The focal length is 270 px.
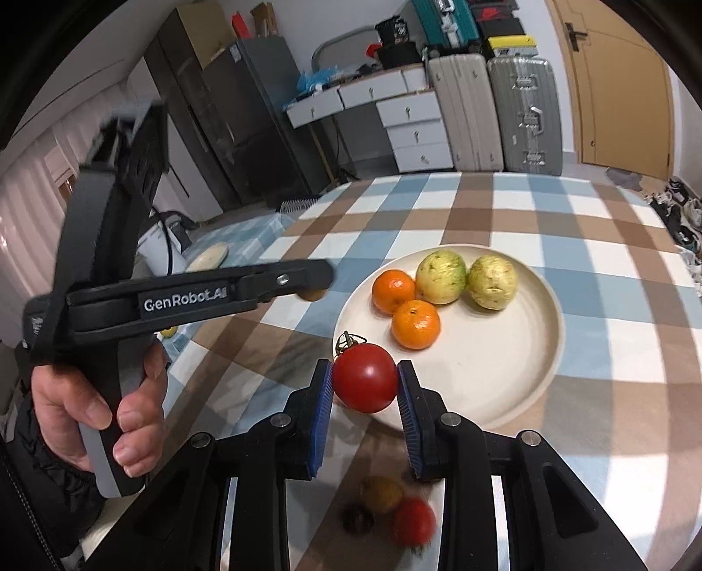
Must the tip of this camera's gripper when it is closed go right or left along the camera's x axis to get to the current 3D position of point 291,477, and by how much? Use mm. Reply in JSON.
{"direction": "left", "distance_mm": 22}

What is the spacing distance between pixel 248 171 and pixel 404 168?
1.649 m

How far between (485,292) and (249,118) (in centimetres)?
254.4

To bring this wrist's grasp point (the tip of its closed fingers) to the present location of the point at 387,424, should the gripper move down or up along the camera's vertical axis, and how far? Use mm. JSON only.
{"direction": "down", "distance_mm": 62}

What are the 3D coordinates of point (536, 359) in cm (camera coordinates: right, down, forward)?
(14.2, 4.6, 18.5)

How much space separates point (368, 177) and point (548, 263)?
7.322 feet

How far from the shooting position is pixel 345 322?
0.877 ft

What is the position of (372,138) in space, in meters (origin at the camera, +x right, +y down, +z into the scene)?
(0.077, -1.511, 2.142)

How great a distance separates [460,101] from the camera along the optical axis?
115.4cm

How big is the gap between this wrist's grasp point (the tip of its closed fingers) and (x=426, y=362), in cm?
11.4

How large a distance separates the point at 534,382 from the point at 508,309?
0.284 ft

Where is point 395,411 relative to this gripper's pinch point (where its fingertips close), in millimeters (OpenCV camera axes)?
(23, 45, 63)

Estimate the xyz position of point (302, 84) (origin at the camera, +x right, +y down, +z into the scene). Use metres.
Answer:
(-0.510, -1.817, 1.646)

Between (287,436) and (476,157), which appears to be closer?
(287,436)

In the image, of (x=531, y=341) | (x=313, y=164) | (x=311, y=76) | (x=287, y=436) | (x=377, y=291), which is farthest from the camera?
(x=313, y=164)

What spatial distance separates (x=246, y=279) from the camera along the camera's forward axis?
0.125 m

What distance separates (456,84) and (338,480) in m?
1.733

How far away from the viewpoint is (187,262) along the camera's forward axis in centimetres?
106.2

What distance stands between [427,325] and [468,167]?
1.640 m

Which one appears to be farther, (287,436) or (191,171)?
(191,171)

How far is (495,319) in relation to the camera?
233 millimetres

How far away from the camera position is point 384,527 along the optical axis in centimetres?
14.1

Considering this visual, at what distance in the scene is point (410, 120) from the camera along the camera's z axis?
4.586 feet

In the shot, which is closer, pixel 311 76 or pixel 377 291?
pixel 377 291

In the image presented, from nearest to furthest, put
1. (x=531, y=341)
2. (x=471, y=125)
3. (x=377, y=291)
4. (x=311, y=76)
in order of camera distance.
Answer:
(x=531, y=341)
(x=377, y=291)
(x=471, y=125)
(x=311, y=76)

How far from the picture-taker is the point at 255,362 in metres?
0.301

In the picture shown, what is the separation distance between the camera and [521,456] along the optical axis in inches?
2.25
